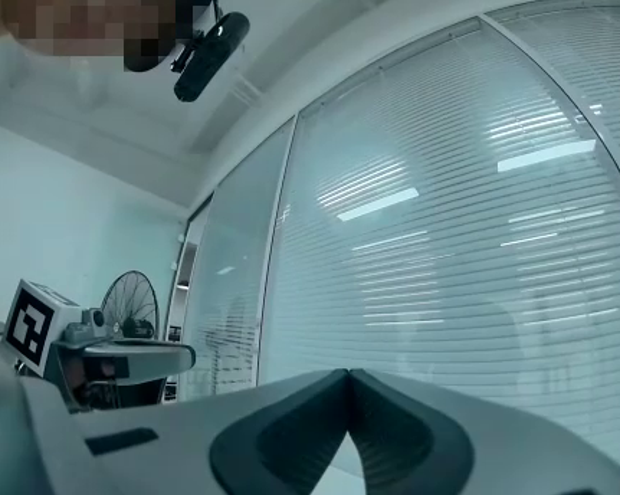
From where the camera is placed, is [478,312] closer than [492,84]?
Yes

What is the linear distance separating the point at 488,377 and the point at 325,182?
2.466 ft

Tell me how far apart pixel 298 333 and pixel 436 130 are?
73.0cm

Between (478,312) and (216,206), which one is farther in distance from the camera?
(216,206)

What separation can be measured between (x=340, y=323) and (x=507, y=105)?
742 mm

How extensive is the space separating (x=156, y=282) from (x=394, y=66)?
2.643 m

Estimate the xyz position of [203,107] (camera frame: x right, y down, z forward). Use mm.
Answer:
(-1227, -1570, 2188)

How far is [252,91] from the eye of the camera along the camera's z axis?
1986 mm

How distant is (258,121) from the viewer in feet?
5.538

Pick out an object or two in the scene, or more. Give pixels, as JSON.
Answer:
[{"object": "fan", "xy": [128, 300]}]

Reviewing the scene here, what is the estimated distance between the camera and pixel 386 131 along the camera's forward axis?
0.657 m

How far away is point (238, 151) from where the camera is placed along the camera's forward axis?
1.732 m

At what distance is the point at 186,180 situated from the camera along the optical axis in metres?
2.649

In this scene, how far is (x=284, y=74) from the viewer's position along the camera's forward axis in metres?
1.851

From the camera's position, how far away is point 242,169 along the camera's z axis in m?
1.501

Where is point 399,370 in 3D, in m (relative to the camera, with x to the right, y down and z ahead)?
(0.187, 0.267, 0.399)

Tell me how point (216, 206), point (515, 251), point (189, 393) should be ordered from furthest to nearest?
point (216, 206) > point (189, 393) > point (515, 251)

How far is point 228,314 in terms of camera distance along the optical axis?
38.67 inches
